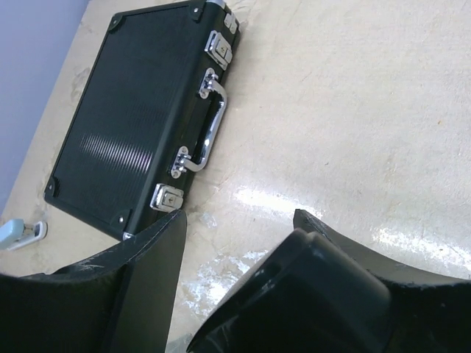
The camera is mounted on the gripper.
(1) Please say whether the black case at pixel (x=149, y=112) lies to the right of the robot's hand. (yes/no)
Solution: No
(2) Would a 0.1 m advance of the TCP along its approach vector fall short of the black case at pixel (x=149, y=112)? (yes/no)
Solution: Yes
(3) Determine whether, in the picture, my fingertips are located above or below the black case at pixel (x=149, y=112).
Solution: Below
